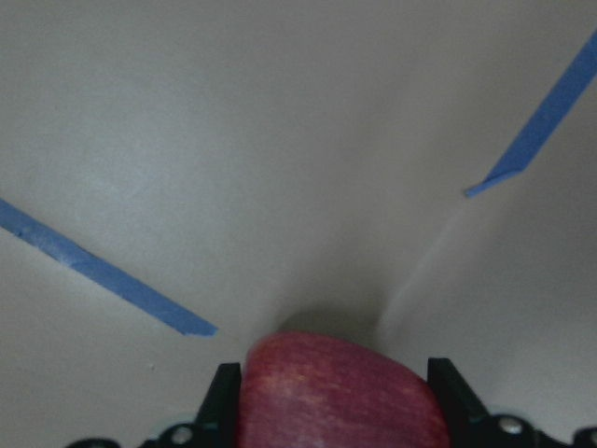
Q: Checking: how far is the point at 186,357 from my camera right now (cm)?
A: It's roughly 17.5cm from the lens.
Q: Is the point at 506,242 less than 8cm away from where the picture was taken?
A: No
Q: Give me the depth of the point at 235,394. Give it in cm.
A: Close to 14.1cm.
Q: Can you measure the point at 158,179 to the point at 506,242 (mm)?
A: 132mm
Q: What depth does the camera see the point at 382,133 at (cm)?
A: The point at 382,133 sits about 15.7cm away.
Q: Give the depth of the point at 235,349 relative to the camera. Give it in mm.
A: 174mm or so.
